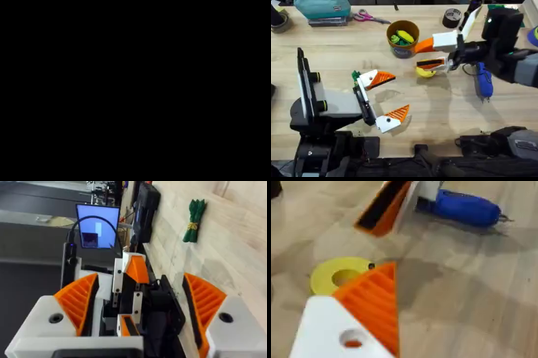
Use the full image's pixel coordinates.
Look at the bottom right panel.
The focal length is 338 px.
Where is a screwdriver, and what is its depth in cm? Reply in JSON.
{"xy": [468, 208], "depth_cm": 53.4}
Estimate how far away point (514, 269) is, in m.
0.469
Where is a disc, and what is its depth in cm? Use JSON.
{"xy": [341, 274], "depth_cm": 42.8}
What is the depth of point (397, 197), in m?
0.342
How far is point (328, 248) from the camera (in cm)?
49.1
